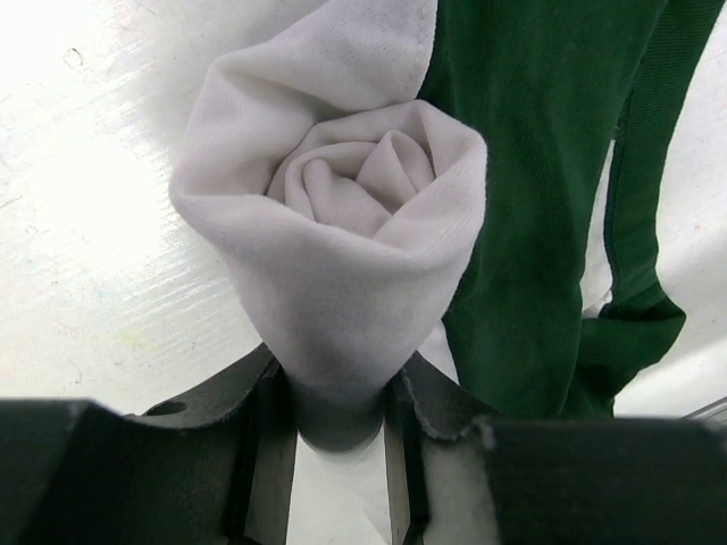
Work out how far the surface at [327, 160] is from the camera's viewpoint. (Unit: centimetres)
~11.8cm
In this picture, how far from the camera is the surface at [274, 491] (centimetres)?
~8.9cm
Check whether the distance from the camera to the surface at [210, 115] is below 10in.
yes
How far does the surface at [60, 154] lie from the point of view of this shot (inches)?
~4.3in
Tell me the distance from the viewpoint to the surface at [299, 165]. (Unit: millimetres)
~116mm
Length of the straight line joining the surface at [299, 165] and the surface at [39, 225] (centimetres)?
~7.2cm
